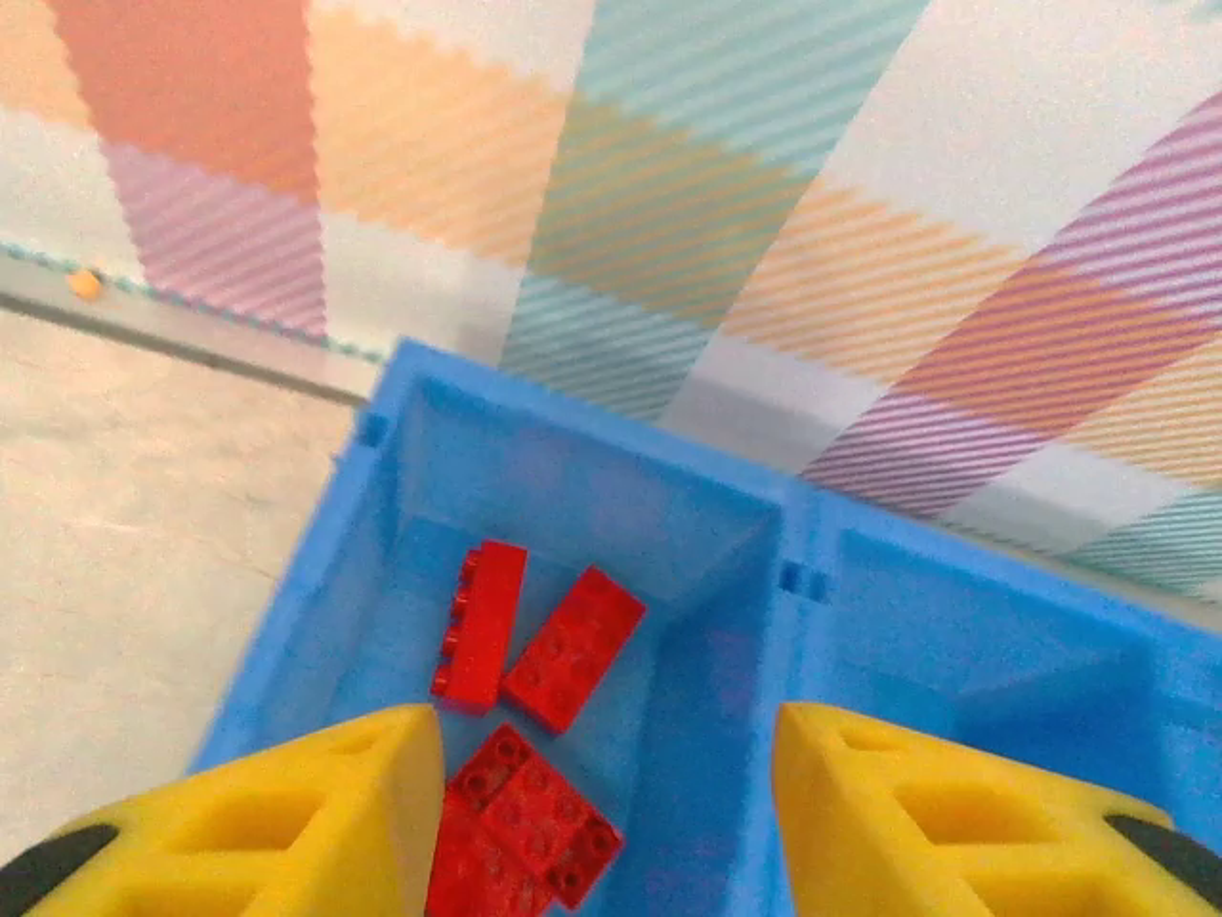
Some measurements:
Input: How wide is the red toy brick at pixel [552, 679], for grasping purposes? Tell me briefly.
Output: About 30 millimetres across.
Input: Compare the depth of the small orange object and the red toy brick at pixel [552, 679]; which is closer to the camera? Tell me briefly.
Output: The red toy brick, it seems.
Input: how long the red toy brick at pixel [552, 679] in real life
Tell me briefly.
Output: close to 63 millimetres
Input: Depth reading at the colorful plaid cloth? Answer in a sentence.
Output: I'd say 277 millimetres.
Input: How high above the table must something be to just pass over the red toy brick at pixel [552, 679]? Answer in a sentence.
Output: It reaches 29 millimetres.
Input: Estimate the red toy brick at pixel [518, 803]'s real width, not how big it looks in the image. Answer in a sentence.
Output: My estimate is 33 millimetres.
